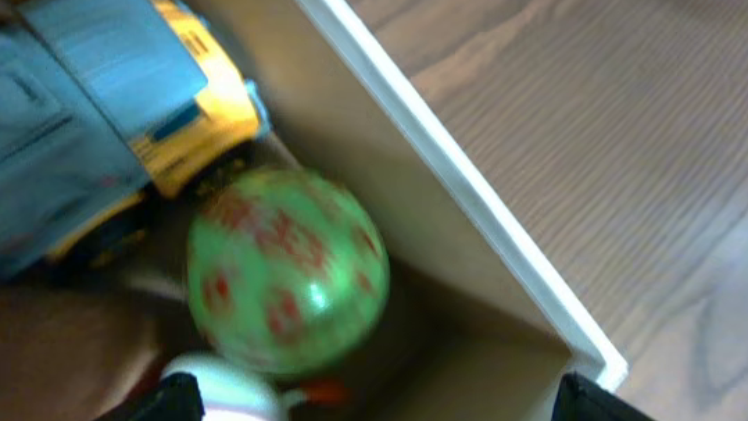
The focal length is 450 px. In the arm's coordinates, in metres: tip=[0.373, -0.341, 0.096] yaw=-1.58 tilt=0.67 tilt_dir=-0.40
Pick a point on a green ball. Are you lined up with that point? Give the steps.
Green ball: at (287, 257)
Where the gripper would land if lowered vertically: (326, 372)
Gap right in the image ≈ -0.014 m
Gap up in the image ≈ 0.032 m
Image right, in the arm's axes = (cos(yaw), sin(yaw)) = (cos(-1.58), sin(-1.58)) = (-0.009, -1.000)
Image up, in the arm's axes = (-sin(yaw), cos(yaw)) = (1.000, -0.009)
Move = gap right × image right + gap up × image up = -0.014 × (-0.009, -1.000) + 0.032 × (1.000, -0.009) = (0.032, 0.014) m
New position = tip + move = (0.373, -0.341) + (0.032, 0.014) = (0.405, -0.327) m
Length of the move = √(0.032² + 0.014²) = 0.035 m
Lined up (within 0.02 m)? 0.035 ≥ 0.02, so no
